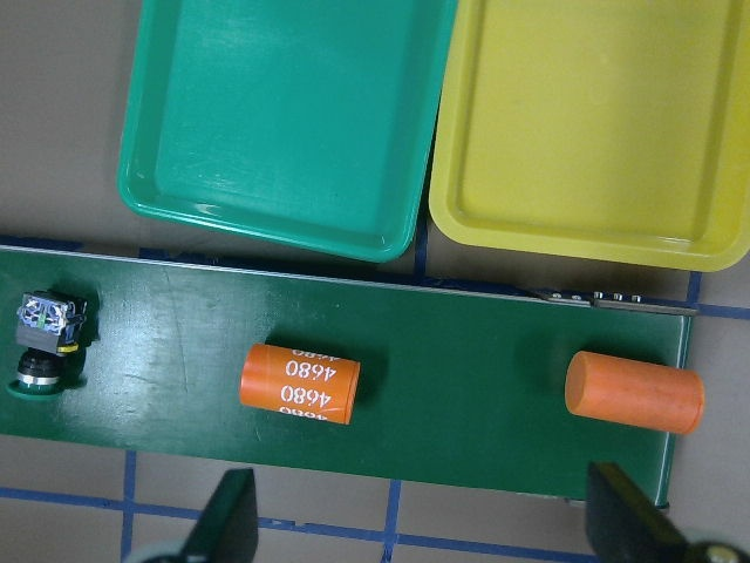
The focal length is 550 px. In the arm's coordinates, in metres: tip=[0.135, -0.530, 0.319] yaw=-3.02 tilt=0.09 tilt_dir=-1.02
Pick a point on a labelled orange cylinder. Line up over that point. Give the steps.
Labelled orange cylinder: pixel (607, 387)
Where the gripper would land: (407, 347)
Error right in the picture ≈ 0.142 m
Error up in the picture ≈ -0.027 m
Picture right, in the arm's axes = (cos(yaw), sin(yaw)) = (cos(-3.02), sin(-3.02)) = (-0.993, -0.121)
Picture up, in the arm's axes = (-sin(yaw), cos(yaw)) = (0.121, -0.993)
Move = error right × picture right + error up × picture up = 0.142 × (-0.993, -0.121) + (-0.027) × (0.121, -0.993) = (-0.144, 0.010) m
New position = tip + move = (0.135, -0.530) + (-0.144, 0.010) = (-0.009, -0.520) m
Length of the move = √((-0.144)² + 0.010²) = 0.144 m
Lined up before the move (within 0.02 m)? 0.144 ≥ 0.02, so no
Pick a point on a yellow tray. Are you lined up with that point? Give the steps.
Yellow tray: pixel (594, 120)
Where the gripper would land: (407, 347)
Error right in the picture ≈ 0.160 m
Error up in the picture ≈ 0.180 m
Picture right, in the arm's axes = (cos(yaw), sin(yaw)) = (cos(-3.02), sin(-3.02)) = (-0.993, -0.121)
Picture up, in the arm's axes = (-sin(yaw), cos(yaw)) = (0.121, -0.993)
Move = error right × picture right + error up × picture up = 0.160 × (-0.993, -0.121) + 0.180 × (0.121, -0.993) = (-0.137, -0.198) m
New position = tip + move = (0.135, -0.530) + (-0.137, -0.198) = (-0.002, -0.728) m
Length of the move = √((-0.137)² + (-0.198)²) = 0.241 m
Lined up (within 0.02 m)? 0.241 ≥ 0.02, so no
